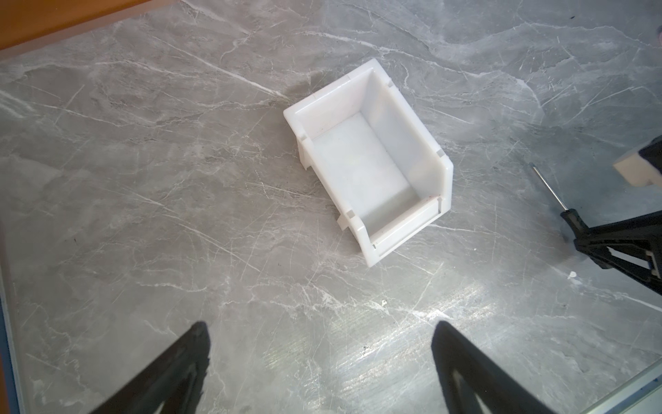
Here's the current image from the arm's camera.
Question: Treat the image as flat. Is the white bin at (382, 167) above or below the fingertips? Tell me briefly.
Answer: In the image, the white bin at (382, 167) is above the fingertips.

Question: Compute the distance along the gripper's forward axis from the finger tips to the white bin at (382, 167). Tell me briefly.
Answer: 24.1 centimeters.

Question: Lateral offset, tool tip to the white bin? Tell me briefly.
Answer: Estimate: 7.8 centimeters to the right.

